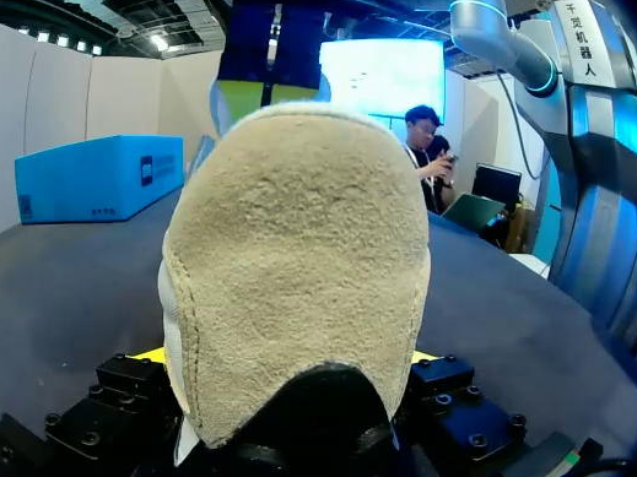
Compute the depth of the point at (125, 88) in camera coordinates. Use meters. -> 1.70 m
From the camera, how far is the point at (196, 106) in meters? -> 2.12 m
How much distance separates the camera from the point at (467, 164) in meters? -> 2.35 m
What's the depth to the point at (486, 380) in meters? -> 0.13 m
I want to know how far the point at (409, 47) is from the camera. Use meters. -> 1.45 m
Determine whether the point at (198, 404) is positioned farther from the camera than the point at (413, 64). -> No
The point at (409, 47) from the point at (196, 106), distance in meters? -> 1.99 m
